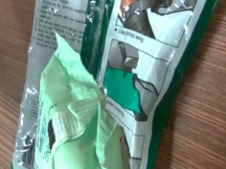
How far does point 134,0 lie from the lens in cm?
18.6

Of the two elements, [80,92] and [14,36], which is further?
[14,36]

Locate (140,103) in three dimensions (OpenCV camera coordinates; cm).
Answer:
(1.5, 1.1, 18.2)

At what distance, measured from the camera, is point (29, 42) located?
10.37 inches

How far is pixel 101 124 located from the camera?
0.086 metres

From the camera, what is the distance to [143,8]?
182mm

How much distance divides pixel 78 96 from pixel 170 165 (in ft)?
0.410

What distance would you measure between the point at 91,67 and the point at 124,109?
40 mm

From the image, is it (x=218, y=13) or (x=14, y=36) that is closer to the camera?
(x=218, y=13)

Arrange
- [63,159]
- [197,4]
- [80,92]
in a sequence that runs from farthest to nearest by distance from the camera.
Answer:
[197,4] > [80,92] > [63,159]

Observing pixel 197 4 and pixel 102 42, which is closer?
pixel 197 4

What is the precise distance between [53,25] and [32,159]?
0.115 meters

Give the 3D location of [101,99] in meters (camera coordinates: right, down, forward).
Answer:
(-0.003, 0.005, 0.095)

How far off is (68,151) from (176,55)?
10.7 cm

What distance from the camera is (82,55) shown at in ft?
0.711

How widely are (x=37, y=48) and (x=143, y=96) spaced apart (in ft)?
0.324

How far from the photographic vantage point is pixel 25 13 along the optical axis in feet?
0.856

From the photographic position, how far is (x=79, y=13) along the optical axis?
0.695ft

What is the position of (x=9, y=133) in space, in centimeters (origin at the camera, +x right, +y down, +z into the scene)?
(-10.2, 4.8, 30.1)

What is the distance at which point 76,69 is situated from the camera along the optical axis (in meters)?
0.111

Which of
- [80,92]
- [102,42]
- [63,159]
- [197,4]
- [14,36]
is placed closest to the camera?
[63,159]

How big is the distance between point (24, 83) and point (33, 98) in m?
0.036

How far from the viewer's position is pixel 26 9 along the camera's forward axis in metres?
0.259
